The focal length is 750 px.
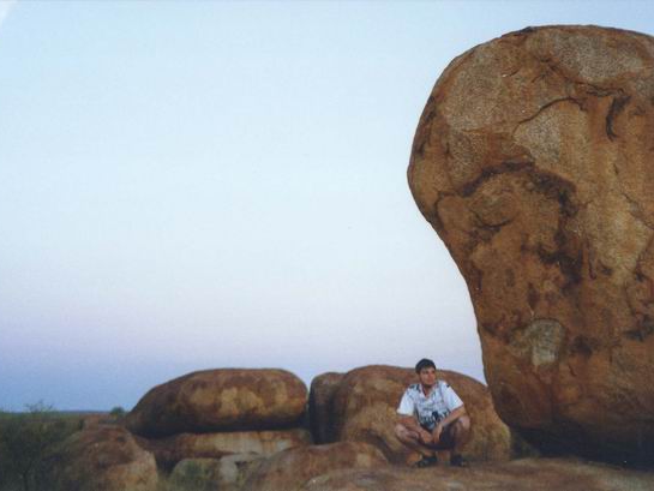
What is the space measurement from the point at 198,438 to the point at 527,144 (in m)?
10.7

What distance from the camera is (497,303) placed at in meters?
7.35

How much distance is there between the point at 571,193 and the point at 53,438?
8745 millimetres

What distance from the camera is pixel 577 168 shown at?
691 cm

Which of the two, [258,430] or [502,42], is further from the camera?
[258,430]

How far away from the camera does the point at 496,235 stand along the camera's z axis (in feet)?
23.9

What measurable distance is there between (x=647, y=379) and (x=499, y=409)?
1684 mm

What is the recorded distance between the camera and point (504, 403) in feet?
25.2

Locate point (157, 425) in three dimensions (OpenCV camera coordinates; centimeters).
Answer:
(-359, 382, 1585)

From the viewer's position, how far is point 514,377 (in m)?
7.40

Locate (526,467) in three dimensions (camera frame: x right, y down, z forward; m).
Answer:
(1.89, 2.11, 7.06)

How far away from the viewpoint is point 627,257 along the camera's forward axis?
6.68 m

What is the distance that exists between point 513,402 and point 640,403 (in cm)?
131

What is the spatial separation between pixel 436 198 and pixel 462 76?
1.23 m

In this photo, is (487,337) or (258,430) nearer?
(487,337)

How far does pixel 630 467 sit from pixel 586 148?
121 inches

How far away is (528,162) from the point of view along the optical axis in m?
7.02

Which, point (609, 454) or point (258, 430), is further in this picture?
point (258, 430)

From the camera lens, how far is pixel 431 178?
24.4 ft

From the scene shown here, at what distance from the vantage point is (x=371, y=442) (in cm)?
1315

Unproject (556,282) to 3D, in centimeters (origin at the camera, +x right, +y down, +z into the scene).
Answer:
(218, 35, 706)
